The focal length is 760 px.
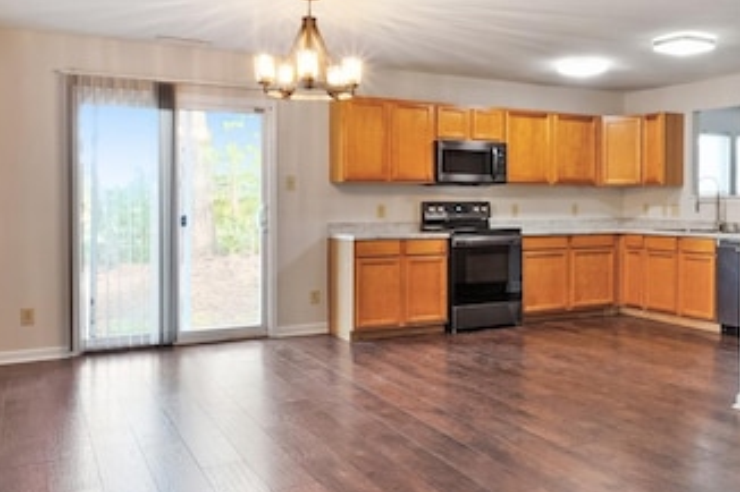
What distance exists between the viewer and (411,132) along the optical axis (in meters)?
6.62

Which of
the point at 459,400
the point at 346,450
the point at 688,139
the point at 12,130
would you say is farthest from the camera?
the point at 688,139

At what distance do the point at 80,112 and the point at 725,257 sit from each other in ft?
16.6

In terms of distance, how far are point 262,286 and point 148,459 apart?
2995mm

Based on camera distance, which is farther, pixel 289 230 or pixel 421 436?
pixel 289 230

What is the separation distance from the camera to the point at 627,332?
20.7 ft

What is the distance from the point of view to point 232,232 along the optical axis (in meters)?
6.25

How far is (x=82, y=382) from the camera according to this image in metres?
4.93

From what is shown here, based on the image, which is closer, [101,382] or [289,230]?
[101,382]

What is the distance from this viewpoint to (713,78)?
21.7 ft

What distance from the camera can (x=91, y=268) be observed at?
5813 mm

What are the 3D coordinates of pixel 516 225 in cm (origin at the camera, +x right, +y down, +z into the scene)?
(146, -20, 735)

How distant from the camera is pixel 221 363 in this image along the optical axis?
5340 mm

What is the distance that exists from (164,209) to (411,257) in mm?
1919

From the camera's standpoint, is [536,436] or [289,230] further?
[289,230]

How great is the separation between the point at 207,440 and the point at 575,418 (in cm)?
178

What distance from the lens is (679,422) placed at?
143 inches

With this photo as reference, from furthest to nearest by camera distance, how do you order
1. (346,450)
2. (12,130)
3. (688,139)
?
1. (688,139)
2. (12,130)
3. (346,450)

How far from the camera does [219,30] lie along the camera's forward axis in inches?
210

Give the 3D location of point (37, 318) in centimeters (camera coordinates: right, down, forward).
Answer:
(-226, 51, 570)

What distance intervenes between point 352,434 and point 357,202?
3.28 m

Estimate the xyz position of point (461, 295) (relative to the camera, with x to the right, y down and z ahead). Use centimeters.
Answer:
(81, 43, 648)

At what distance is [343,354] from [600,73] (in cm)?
338
